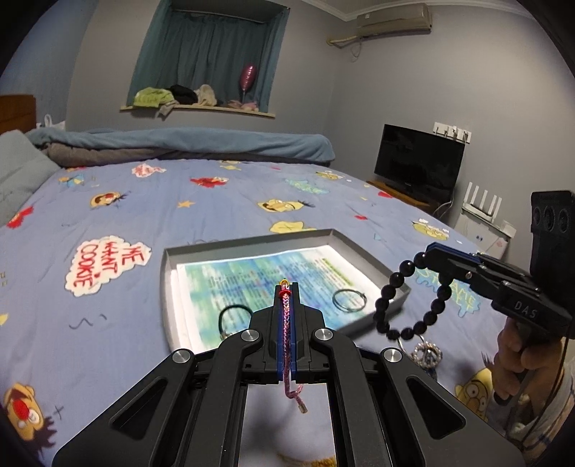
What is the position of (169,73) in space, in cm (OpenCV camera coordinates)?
(-139.4, -194.3, 178.8)

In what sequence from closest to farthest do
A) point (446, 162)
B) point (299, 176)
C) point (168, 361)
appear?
point (168, 361), point (299, 176), point (446, 162)

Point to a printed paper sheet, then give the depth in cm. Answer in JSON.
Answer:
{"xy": [259, 273], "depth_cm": 31.5}

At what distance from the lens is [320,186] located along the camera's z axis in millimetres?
828

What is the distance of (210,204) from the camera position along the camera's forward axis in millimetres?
518

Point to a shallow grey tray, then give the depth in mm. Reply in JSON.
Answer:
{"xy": [169, 287], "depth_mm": 243}

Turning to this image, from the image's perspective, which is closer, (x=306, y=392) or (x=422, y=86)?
(x=306, y=392)

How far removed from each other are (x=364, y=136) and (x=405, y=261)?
2177 mm

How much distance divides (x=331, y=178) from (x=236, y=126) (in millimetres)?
1560

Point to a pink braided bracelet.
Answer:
(286, 323)

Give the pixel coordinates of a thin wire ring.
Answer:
(349, 300)

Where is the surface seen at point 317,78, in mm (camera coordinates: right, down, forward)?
(346, -1864, 2096)

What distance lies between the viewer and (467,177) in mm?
1094

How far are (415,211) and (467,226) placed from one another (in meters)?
0.660

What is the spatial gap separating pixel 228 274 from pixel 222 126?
213.3 centimetres

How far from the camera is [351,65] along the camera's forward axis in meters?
1.908

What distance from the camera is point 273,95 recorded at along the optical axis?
202.5 centimetres

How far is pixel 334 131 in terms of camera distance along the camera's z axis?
2338 millimetres

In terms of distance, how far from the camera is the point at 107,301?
0.199m

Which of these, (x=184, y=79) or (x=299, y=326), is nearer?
(x=299, y=326)

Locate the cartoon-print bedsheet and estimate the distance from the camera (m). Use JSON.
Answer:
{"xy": [216, 216], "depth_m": 0.467}

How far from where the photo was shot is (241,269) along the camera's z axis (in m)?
0.315
